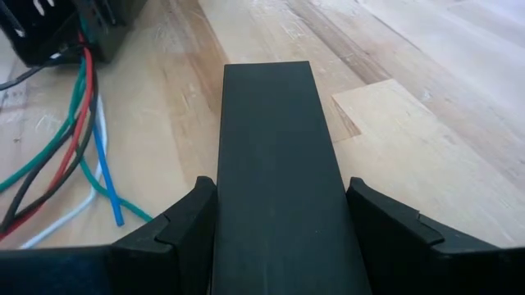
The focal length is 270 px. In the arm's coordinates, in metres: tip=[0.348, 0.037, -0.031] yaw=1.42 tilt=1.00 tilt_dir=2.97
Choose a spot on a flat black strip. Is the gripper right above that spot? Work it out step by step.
Flat black strip: at (271, 147)
Going straight down, the gripper lands at: (288, 193)
Error right in the picture ≈ -0.008 m
Error up in the picture ≈ 0.014 m
Picture right, in the arm's axes = (cos(yaw), sin(yaw)) = (cos(1.42), sin(1.42)) = (0.150, 0.989)
Picture up, in the arm's axes = (-sin(yaw), cos(yaw)) = (-0.989, 0.150)
Move = error right × picture right + error up × picture up = -0.008 × (0.150, 0.989) + 0.014 × (-0.989, 0.150) = (-0.015, -0.006) m
Target = tip + move = (0.348, 0.037) + (-0.015, -0.006) = (0.333, 0.031) m
Distance to move = √((-0.015)² + (-0.006)²) = 0.016 m
Lined up (within 0.02 m)? 0.016 < 0.02, so yes
